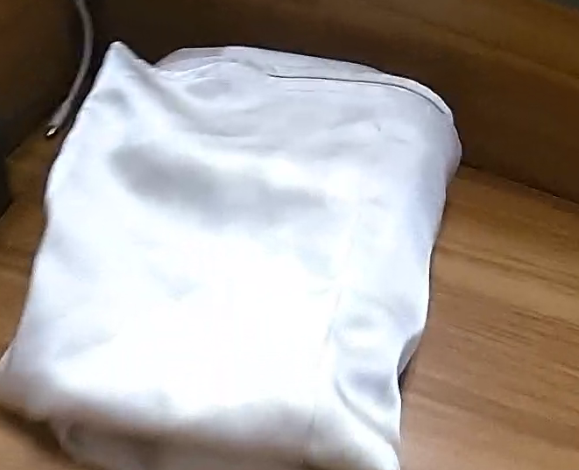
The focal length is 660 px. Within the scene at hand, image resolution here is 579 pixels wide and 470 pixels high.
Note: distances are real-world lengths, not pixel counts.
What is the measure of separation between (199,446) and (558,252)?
9.73 inches

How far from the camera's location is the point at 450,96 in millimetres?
398

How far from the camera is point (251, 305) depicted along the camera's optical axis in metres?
0.250

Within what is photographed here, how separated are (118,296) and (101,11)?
273mm

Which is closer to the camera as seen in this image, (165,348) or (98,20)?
(165,348)

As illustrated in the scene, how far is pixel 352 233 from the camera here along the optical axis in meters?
0.277

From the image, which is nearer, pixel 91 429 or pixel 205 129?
pixel 91 429

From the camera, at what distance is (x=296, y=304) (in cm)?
24.9

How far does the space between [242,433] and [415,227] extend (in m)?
0.132

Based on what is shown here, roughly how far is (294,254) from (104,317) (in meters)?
0.080

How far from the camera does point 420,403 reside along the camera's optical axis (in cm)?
27.9

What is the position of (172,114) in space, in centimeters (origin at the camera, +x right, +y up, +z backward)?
(-6.1, 6.5, -34.7)

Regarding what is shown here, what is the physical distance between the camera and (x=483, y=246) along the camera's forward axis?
36.2cm

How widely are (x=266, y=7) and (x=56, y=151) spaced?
158mm

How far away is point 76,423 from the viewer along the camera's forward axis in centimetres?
22.9

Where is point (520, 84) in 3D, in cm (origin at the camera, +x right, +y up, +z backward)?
(13.6, 9.4, -37.5)

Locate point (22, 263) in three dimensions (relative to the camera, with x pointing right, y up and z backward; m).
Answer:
(-0.136, -0.011, -0.320)

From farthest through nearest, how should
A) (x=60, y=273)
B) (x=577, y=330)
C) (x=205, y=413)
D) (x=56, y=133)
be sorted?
(x=56, y=133)
(x=577, y=330)
(x=60, y=273)
(x=205, y=413)

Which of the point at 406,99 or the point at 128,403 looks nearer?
the point at 128,403

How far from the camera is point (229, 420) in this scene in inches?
8.40

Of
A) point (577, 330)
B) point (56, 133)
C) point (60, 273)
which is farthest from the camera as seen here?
point (56, 133)

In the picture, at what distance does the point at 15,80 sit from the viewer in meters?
0.384

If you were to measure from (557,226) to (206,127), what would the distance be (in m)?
0.215
